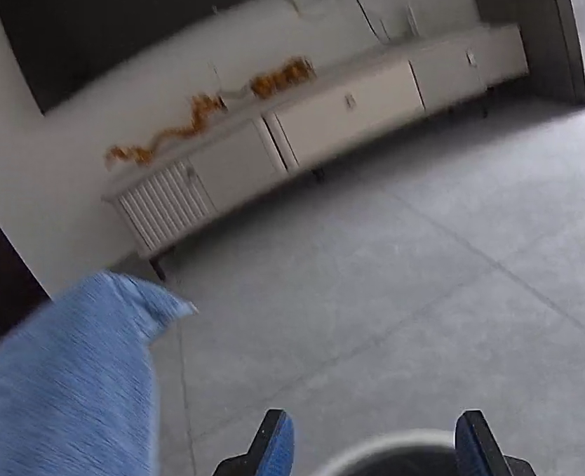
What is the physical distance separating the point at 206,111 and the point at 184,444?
1219mm

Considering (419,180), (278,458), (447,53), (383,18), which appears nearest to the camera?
(278,458)

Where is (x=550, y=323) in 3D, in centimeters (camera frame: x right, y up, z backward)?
(48.2, -14.9, -69.4)

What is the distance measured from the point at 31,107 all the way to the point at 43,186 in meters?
0.340

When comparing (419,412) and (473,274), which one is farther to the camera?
(473,274)

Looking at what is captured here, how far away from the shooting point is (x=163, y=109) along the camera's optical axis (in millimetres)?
1643

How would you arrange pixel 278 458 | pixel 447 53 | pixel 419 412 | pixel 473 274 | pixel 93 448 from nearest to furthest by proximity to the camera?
pixel 278 458 < pixel 93 448 < pixel 419 412 < pixel 473 274 < pixel 447 53

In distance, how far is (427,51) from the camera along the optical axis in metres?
1.546

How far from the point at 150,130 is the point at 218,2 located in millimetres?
571

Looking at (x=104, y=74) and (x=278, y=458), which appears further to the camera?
(x=104, y=74)

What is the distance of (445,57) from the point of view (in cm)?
156.7

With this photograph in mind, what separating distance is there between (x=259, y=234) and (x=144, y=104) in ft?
2.356

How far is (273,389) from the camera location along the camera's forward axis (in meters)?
0.874

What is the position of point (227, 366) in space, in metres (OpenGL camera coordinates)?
(-0.164, -0.304, -1.012)

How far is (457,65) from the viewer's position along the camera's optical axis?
5.220 feet

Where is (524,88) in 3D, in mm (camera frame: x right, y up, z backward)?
(1052, 760, -1763)

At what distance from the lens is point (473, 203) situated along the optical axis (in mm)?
1164

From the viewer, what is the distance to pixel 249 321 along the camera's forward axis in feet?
3.700

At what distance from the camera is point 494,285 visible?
2.780 feet

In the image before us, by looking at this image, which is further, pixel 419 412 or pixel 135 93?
pixel 135 93

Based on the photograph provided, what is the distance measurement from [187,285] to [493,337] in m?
1.061

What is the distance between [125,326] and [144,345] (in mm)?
34

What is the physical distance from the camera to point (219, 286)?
1.369m
